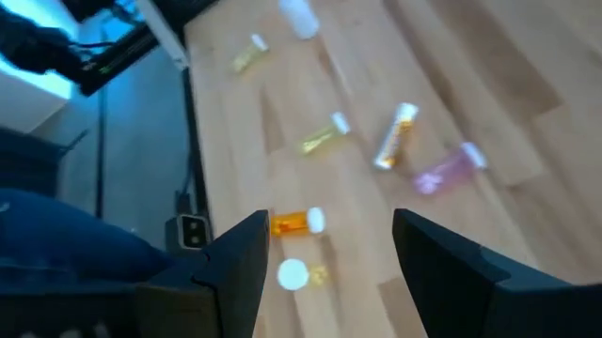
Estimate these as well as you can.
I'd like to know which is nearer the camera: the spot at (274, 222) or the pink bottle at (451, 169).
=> Pretty sure it's the pink bottle at (451, 169).
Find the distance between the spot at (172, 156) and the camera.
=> Maybe 172.2 centimetres.
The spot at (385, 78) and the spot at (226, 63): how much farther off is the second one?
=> Around 13.5 centimetres deeper.
